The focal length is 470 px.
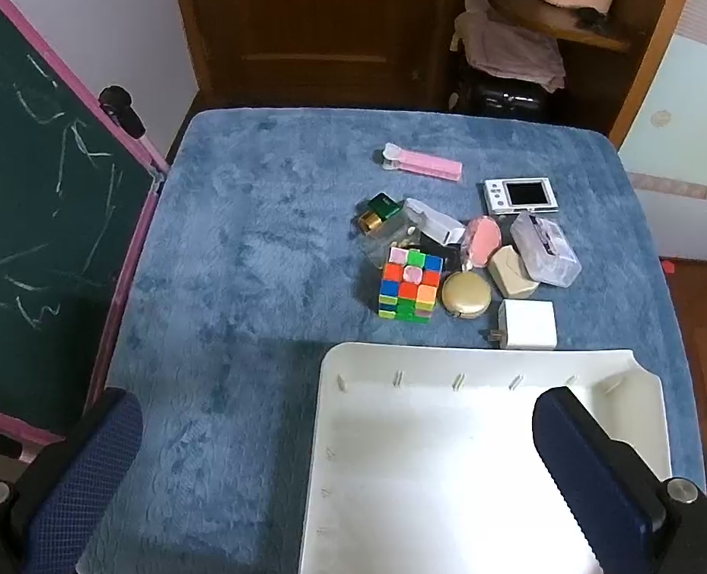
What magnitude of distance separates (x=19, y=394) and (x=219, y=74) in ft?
4.644

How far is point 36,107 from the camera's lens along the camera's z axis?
0.502 m

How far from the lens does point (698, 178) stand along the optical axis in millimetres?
987

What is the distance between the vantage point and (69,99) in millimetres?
559

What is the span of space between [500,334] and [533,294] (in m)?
0.076

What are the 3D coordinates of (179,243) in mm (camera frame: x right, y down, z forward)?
(-206, -50, 528)

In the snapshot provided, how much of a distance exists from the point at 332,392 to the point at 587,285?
0.322 m

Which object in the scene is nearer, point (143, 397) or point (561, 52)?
point (143, 397)

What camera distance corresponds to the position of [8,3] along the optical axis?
426 millimetres

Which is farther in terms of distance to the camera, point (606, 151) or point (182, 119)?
point (182, 119)

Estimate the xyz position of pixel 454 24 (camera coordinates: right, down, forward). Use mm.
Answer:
(328, -819, 1285)

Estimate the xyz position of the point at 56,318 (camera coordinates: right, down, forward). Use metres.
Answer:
(-0.394, 0.048, 0.534)

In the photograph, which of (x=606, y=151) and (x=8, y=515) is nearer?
(x=8, y=515)

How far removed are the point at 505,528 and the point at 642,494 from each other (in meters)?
0.369

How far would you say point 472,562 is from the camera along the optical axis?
0.360 m

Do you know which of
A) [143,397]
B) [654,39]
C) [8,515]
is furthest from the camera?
[654,39]

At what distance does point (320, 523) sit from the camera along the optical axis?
1.222ft

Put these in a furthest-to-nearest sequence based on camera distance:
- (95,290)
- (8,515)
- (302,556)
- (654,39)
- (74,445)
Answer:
(654,39), (95,290), (302,556), (74,445), (8,515)

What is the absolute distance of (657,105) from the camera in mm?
817

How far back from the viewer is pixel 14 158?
472mm

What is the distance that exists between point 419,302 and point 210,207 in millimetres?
288

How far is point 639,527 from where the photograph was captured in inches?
2.47

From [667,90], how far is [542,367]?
800mm
